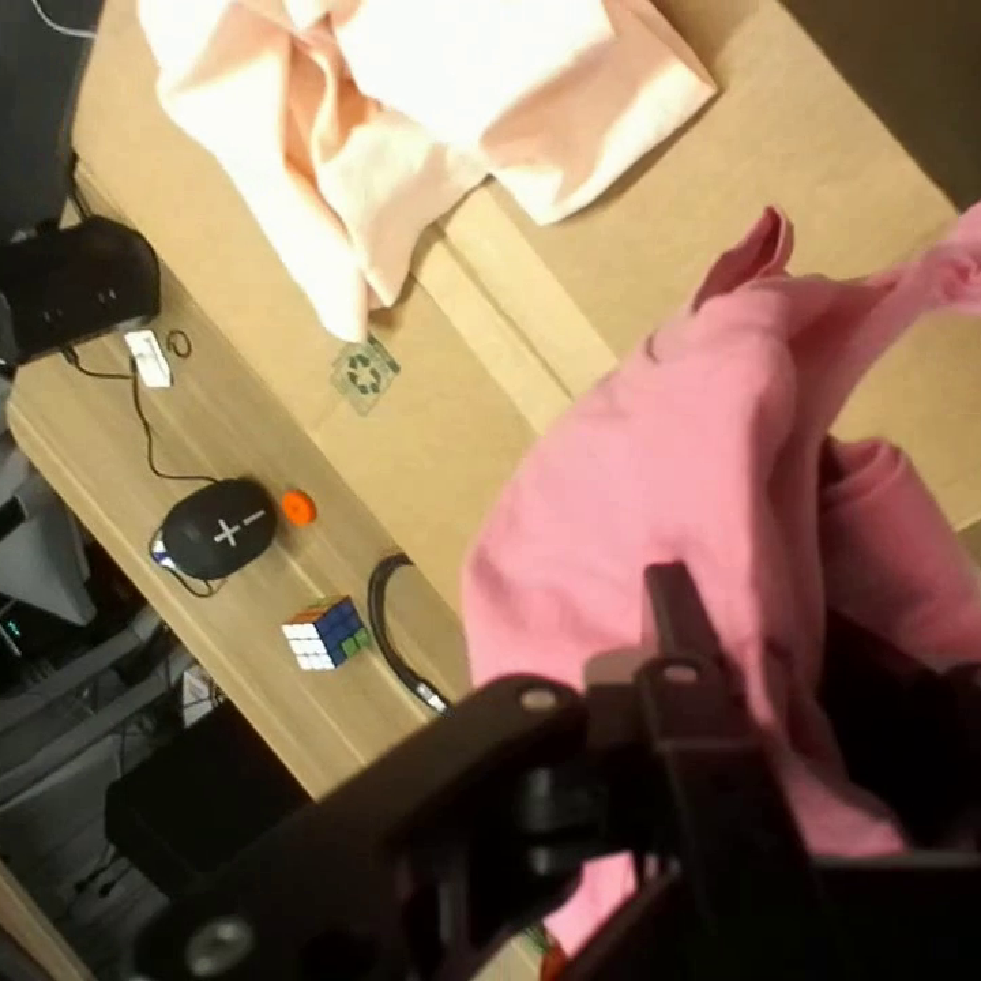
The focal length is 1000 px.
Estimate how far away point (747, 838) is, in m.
0.090
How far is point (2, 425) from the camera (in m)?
1.866
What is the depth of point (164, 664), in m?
3.162
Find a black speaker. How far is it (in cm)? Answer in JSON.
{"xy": [218, 527], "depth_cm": 105.1}
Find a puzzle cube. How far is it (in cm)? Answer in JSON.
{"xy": [326, 634], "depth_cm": 108.3}
